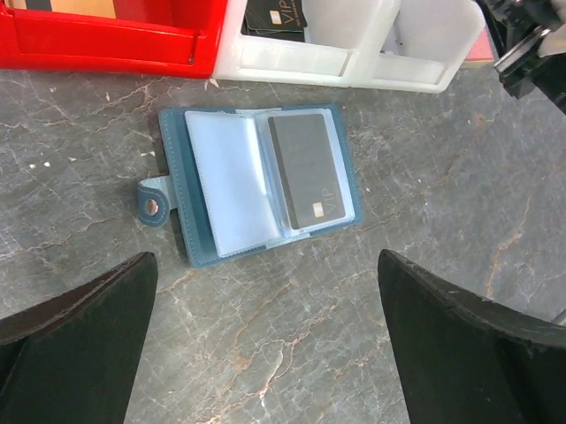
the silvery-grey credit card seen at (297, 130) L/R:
right
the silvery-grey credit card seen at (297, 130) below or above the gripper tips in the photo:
above
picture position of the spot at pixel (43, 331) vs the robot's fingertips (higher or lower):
lower
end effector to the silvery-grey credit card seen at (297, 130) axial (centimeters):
15.4
